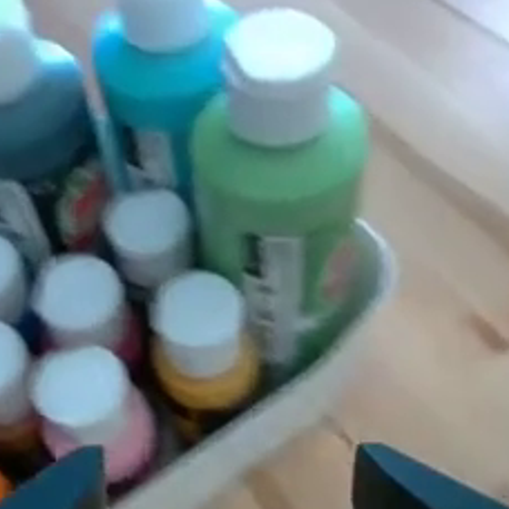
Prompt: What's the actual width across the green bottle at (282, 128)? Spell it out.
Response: Five centimetres.

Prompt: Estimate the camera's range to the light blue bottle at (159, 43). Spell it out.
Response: Twenty-one centimetres.

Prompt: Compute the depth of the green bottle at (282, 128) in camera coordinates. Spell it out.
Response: Eighteen centimetres.

